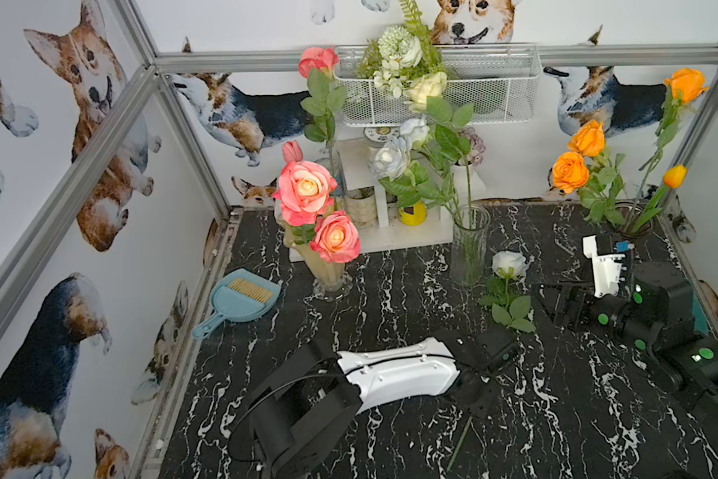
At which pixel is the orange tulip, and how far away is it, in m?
(675, 175), 0.857 m
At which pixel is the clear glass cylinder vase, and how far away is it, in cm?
(469, 226), 99.9 cm
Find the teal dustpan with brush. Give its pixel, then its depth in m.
(240, 295), 1.046 m
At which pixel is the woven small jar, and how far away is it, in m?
(361, 203), 1.136 m
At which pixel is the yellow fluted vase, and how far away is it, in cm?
(331, 284), 104.0 cm
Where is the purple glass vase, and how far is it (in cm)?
(628, 220), 95.0 cm
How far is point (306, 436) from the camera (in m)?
0.466
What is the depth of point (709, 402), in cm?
51.5
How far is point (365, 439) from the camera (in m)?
0.860
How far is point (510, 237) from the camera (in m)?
1.175
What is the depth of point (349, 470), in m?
0.823
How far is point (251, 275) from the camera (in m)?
1.090
